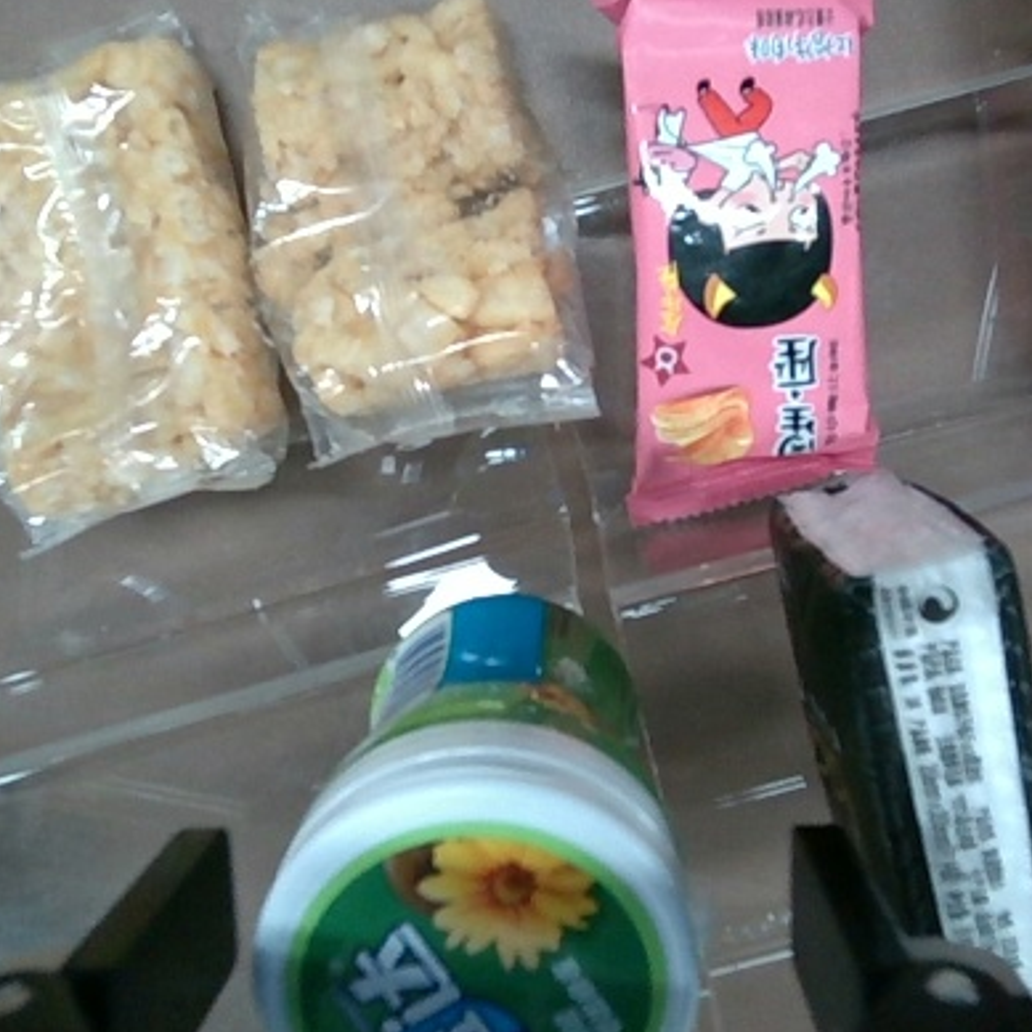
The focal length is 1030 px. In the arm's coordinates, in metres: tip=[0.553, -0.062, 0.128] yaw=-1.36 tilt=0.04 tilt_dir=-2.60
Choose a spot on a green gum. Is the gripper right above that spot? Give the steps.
Green gum: pixel (481, 929)
Spot straight below the gripper: (520, 843)
Offset right in the image ≈ -0.002 m
Offset up in the image ≈ 0.008 m, ignoring height (the point only appears below the landing spot because of the viewpoint)
Image right, in the arm's axes = (cos(yaw), sin(yaw)) = (cos(-1.36), sin(-1.36)) = (0.209, -0.978)
Image up, in the arm's axes = (-sin(yaw), cos(yaw)) = (0.978, 0.209)
Move = offset right × image right + offset up × image up = -0.002 × (0.209, -0.978) + 0.008 × (0.978, 0.209) = (0.007, 0.004) m
Goal = tip + move = (0.553, -0.062) + (0.007, 0.004) = (0.560, -0.058) m
Length of the move = √(0.007² + 0.004²) = 0.008 m
Lined up (within 0.02 m)? 0.008 < 0.02, so yes
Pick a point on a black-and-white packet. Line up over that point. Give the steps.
Black-and-white packet: pixel (932, 733)
Spot straight below the gripper: (520, 843)
Offset right in the image ≈ 0.060 m
Offset up in the image ≈ 0.018 m
Image right, in the arm's axes = (cos(yaw), sin(yaw)) = (cos(-1.36), sin(-1.36)) = (0.209, -0.978)
Image up, in the arm's axes = (-sin(yaw), cos(yaw)) = (0.978, 0.209)
Move = offset right × image right + offset up × image up = 0.060 × (0.209, -0.978) + 0.018 × (0.978, 0.209) = (0.030, -0.055) m
Goal = tip + move = (0.553, -0.062) + (0.030, -0.055) = (0.583, -0.117) m
Length of the move = √(0.030² + (-0.055)²) = 0.063 m
Already lined up (within 0.02 m)? 0.063 ≥ 0.02, so no
